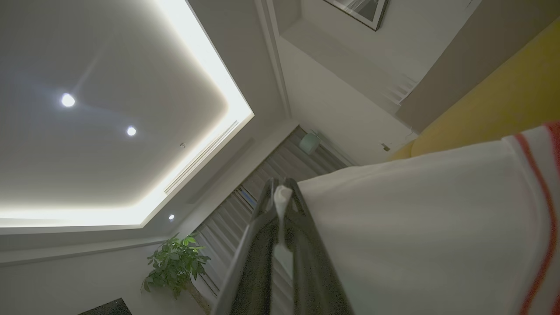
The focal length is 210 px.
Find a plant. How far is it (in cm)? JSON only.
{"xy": [177, 261], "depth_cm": 266.9}
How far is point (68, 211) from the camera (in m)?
2.081
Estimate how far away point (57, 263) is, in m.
1.896
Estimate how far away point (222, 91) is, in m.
2.502
